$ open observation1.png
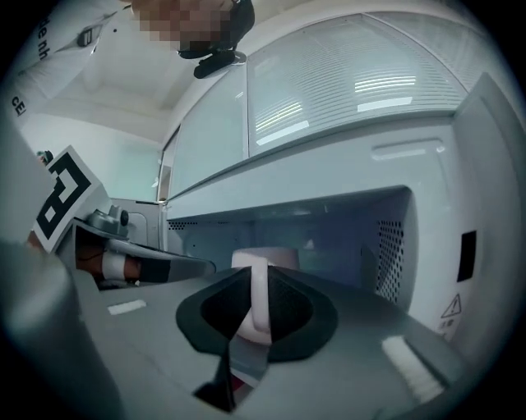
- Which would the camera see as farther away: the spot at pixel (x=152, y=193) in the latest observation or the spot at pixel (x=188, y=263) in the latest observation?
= spot at pixel (x=152, y=193) in the latest observation
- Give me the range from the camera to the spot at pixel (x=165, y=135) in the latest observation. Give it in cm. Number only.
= 195
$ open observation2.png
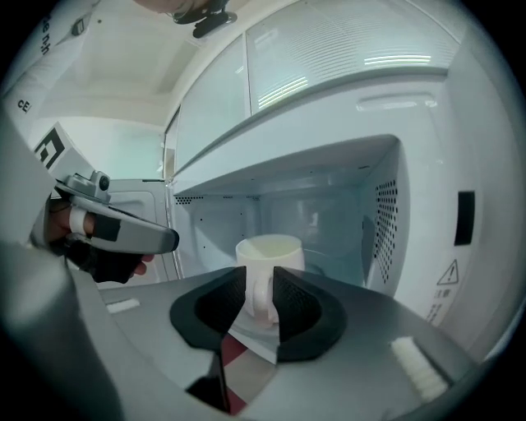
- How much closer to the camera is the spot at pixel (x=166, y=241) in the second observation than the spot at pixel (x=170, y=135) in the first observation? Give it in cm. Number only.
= 161
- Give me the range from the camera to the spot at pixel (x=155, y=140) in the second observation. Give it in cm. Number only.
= 181
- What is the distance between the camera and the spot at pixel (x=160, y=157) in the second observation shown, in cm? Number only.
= 193
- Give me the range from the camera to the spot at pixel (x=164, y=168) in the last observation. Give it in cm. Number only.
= 201
